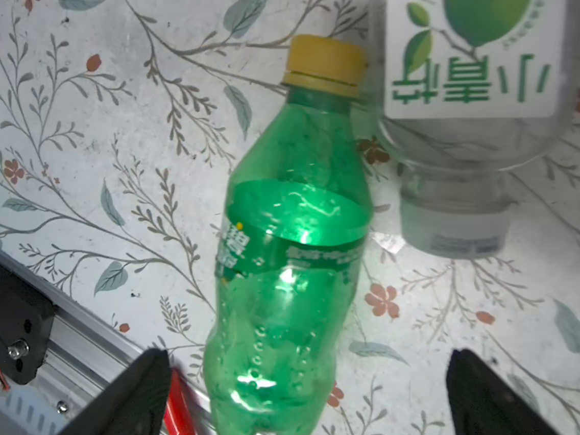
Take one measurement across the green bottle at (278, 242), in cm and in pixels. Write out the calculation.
Actual span ≈ 5.3 cm
Edges: (222, 232), (361, 257)
Apparent span = √((361 - 222)² + (257 - 232)²) = 141 px
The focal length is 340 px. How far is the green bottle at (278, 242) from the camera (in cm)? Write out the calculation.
Depth = focal length × actual span / apparent span = 340 × 5.3 / 141 = 12.8 cm
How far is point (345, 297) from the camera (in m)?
0.134
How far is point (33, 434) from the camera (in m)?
0.268
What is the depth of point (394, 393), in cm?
18.5
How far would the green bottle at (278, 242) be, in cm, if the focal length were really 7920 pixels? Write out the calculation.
Depth = focal length × actual span / apparent span = 7920 × 5.3 / 141 = 297.7 cm
